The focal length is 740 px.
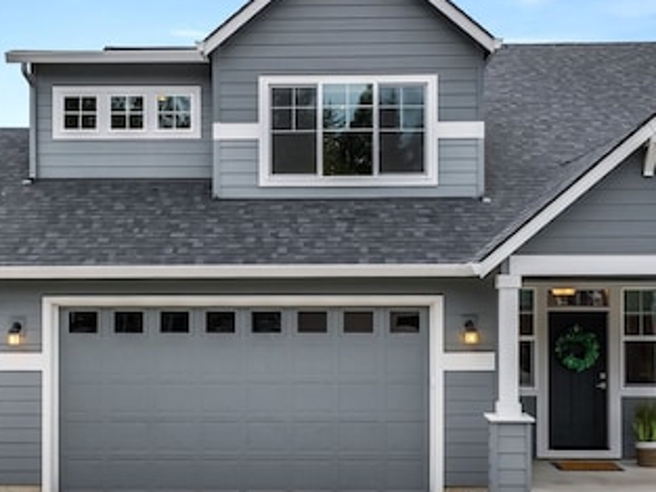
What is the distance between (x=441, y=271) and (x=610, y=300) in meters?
3.17

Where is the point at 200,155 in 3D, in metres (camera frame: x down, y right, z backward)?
(-1.30, -1.87, -10.78)

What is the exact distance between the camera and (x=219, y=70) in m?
10.3

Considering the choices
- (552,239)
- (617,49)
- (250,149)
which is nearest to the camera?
(552,239)

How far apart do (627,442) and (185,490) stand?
6196 millimetres

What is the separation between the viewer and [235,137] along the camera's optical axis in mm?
10279

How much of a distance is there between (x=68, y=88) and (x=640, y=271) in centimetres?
801

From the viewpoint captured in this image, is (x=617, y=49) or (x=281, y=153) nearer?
(x=281, y=153)

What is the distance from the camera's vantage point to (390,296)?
917 cm

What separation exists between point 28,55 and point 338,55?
434cm

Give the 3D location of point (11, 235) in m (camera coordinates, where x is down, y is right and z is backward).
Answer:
(-0.13, -4.06, -9.35)

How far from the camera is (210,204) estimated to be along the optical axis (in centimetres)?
1013

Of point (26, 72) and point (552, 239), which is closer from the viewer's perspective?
point (552, 239)

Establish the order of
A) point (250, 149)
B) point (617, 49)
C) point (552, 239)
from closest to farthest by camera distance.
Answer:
point (552, 239) < point (250, 149) < point (617, 49)

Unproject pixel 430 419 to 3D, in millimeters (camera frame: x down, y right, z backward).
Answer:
(2150, 1254, -9054)

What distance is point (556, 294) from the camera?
34.6ft

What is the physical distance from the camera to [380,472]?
9.09 m

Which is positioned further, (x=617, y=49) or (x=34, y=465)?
(x=617, y=49)

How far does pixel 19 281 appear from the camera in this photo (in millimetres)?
9021

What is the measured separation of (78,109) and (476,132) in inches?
225

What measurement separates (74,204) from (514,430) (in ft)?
21.1

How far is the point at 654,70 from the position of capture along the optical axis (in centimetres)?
1325

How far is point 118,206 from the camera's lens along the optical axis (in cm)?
1005
